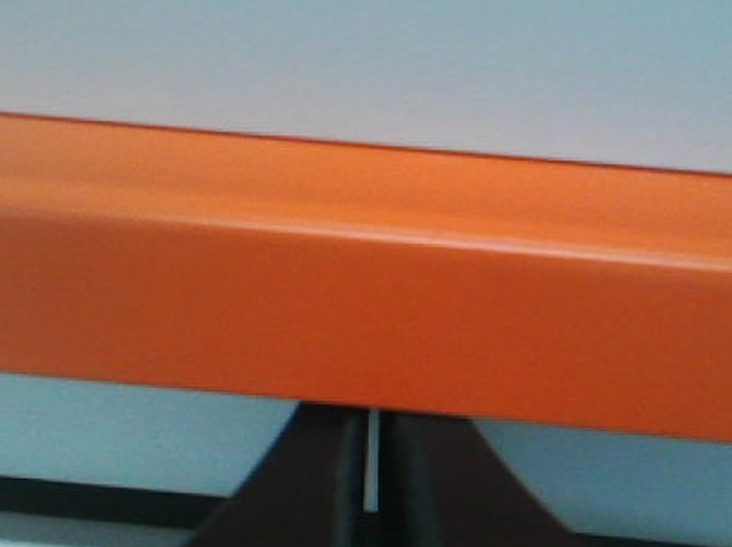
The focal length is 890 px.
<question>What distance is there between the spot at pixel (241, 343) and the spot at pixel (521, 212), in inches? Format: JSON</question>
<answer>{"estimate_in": 1.4}</answer>
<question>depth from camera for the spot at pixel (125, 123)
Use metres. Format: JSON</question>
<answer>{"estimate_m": 0.111}</answer>
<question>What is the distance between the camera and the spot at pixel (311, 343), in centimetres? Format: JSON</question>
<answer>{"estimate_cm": 10.0}</answer>
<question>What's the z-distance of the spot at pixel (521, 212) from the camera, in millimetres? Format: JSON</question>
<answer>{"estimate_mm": 100}</answer>
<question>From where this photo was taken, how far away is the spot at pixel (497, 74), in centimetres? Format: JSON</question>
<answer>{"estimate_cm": 10.2}</answer>
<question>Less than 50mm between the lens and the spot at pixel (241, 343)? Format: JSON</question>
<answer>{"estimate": false}</answer>
